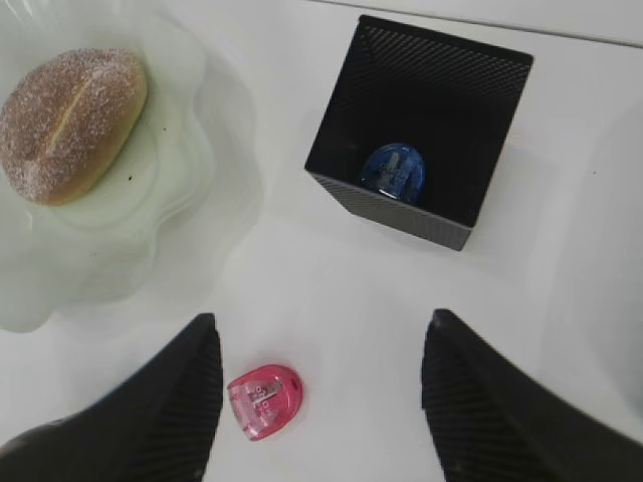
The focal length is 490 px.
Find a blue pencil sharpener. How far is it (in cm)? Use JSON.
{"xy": [394, 171], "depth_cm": 27.8}
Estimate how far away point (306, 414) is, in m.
0.292
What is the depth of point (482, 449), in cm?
8.2
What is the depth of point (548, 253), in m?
0.273
